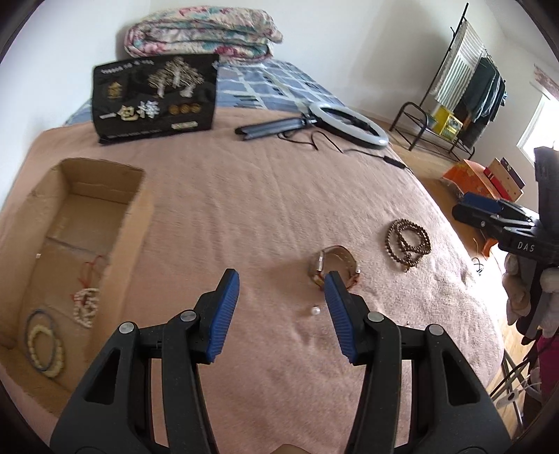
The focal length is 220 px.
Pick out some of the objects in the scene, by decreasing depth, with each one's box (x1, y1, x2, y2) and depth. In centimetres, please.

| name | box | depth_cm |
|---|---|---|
| black metal clothes rack | [389, 3, 475, 161] | 163.6 |
| yellow box | [433, 105, 463, 141] | 147.0 |
| white ring light | [308, 102, 389, 147] | 51.3 |
| black printed bag | [92, 54, 219, 144] | 25.9 |
| brown wristwatch | [308, 246, 361, 289] | 22.1 |

